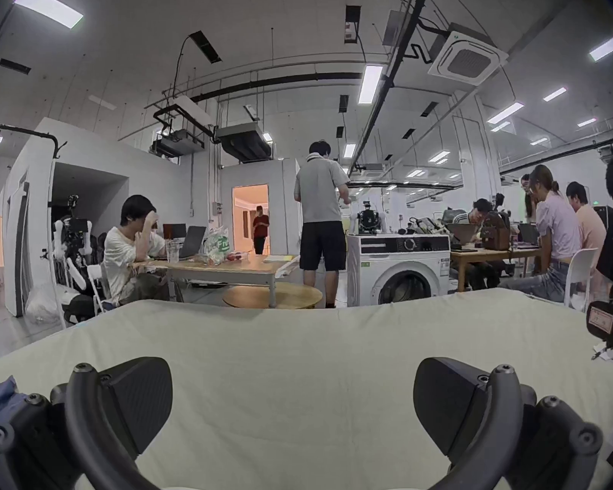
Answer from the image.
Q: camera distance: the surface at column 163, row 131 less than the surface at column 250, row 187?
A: yes
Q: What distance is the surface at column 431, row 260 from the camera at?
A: 1.16 m
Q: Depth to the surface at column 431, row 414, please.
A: 0.07 m
